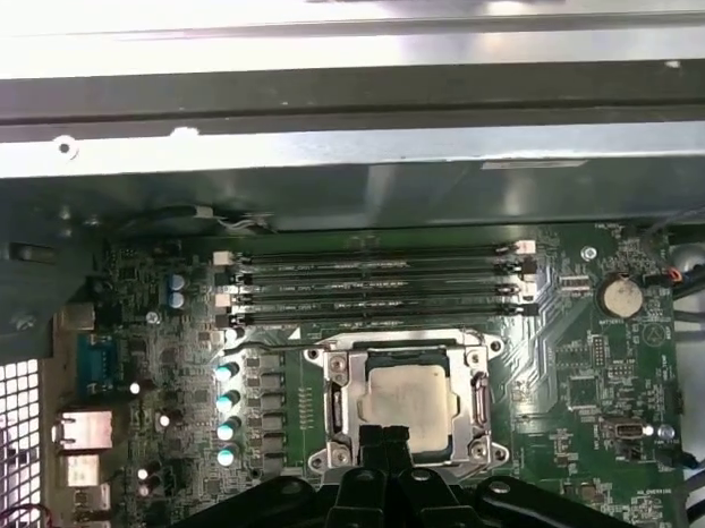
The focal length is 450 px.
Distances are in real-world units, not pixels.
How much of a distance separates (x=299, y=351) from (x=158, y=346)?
7.3 centimetres

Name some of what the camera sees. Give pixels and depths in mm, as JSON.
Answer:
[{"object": "cover", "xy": [401, 355], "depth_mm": 226}, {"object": "chip", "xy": [406, 403], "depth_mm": 221}, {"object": "socket", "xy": [483, 406], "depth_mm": 224}]

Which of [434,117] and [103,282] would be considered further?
[103,282]

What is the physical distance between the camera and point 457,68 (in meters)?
0.086

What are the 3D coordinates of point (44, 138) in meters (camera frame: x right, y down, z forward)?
(-0.059, -0.024, 0.085)

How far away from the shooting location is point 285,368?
0.229 meters

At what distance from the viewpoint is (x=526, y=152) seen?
8.6 cm

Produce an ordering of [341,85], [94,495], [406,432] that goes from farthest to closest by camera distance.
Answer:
[94,495] > [406,432] > [341,85]

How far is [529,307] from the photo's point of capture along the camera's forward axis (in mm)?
216

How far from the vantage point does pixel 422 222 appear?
220mm

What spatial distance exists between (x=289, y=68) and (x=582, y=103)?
0.185 ft

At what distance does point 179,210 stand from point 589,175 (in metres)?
0.151

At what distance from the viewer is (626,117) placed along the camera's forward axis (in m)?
0.087

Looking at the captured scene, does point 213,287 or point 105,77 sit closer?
point 105,77

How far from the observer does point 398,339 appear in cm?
22.9

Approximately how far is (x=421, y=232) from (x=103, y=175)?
16.6 centimetres

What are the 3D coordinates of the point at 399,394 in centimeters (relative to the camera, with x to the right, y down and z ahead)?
(2.3, 6.5, 22.1)

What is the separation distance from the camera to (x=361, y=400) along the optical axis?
0.729ft
